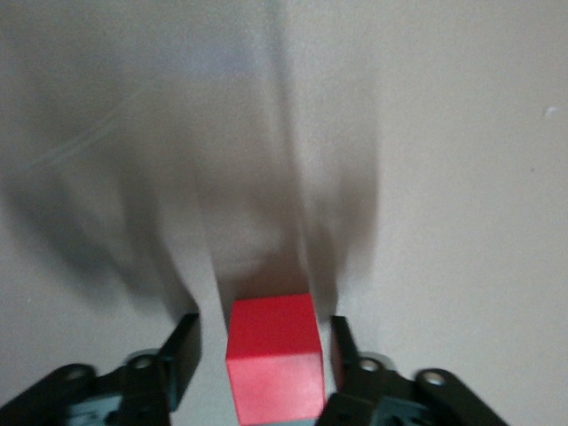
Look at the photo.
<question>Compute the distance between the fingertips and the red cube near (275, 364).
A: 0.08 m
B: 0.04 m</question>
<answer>B</answer>
